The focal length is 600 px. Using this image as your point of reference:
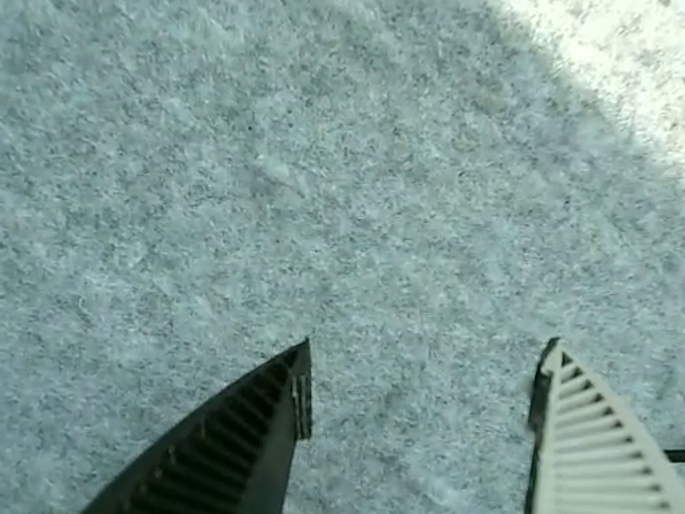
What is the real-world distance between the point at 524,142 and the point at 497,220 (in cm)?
2.2

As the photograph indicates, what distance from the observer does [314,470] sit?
194 millimetres

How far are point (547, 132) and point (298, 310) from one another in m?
0.085

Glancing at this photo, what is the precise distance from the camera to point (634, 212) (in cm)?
17.1

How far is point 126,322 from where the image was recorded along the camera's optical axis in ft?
0.579

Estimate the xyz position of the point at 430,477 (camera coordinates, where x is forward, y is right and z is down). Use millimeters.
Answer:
(196, 29, 72)

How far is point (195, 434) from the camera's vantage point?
100 millimetres

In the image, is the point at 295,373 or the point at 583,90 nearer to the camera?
the point at 295,373

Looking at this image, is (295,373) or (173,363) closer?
(295,373)

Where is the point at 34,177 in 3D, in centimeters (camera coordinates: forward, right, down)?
(16.4, -8.2, -2.1)

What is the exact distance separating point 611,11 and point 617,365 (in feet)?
0.332

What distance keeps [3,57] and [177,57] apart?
0.043 metres

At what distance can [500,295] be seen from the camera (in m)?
0.177

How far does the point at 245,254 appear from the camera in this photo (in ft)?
0.561

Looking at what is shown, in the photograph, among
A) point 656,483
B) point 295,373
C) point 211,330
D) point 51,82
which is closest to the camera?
point 656,483

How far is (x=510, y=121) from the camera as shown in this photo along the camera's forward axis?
0.533 feet

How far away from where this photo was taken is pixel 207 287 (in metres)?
0.173

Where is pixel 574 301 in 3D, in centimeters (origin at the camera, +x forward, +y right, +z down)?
(17.8, 6.8, 1.3)

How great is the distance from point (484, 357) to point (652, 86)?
0.287ft

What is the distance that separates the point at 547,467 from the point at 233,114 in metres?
0.115

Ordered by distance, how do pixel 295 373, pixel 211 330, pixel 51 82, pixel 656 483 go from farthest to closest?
pixel 211 330
pixel 51 82
pixel 295 373
pixel 656 483

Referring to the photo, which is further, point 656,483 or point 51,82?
point 51,82

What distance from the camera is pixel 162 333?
17.7cm
